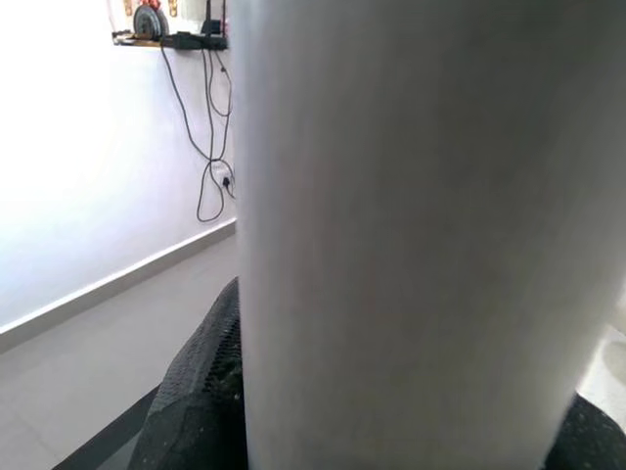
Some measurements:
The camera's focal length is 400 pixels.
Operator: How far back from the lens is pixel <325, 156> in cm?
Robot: Roughly 4.8 centimeters from the viewpoint.
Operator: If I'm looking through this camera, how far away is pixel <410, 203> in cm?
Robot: Roughly 4.7 centimeters.
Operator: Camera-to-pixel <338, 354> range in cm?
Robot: 5.7 centimeters or so.
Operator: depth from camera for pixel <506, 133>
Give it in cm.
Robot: 4.4 centimeters or so.
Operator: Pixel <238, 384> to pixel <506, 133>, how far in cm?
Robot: I'd say 5.3 centimeters.
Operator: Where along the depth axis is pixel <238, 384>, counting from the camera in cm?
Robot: 6.3 centimeters or so.
